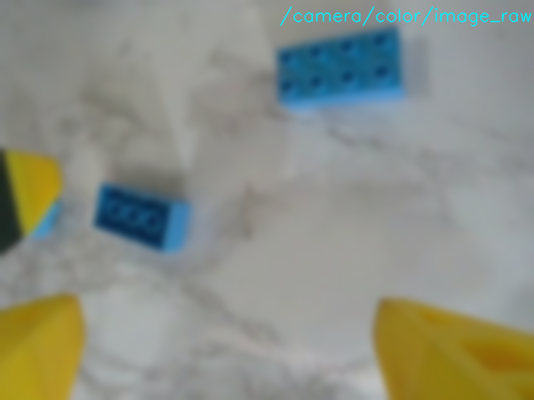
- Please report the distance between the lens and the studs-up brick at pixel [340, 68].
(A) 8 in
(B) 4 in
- (A) 8 in
